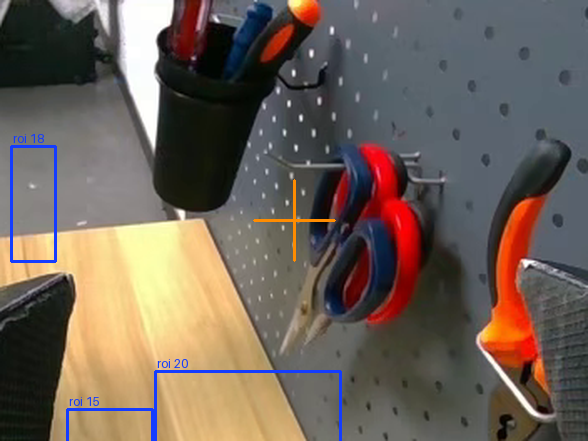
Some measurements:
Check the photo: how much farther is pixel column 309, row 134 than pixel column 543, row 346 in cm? 35.3
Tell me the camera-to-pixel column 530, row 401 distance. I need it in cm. 24.8
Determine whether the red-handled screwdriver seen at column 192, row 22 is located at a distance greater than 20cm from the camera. yes
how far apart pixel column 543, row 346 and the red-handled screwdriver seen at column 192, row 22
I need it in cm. 33.9
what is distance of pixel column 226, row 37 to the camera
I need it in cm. 42.5
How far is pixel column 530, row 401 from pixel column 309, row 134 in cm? 25.6
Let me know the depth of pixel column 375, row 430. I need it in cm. 41.3
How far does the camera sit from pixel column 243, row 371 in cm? 57.2
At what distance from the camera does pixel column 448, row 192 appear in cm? 31.7
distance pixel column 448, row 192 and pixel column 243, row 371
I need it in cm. 31.6
